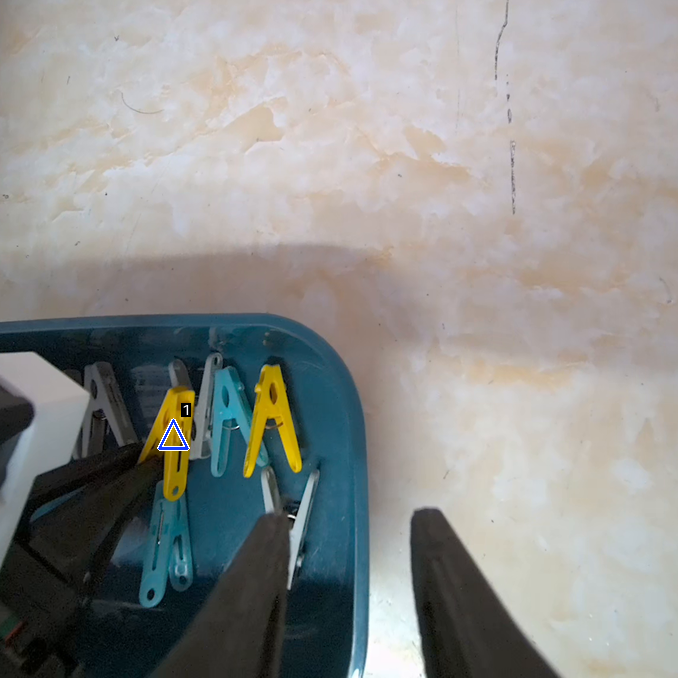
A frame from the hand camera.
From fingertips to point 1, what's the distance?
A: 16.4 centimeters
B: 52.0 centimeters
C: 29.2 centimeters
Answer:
A
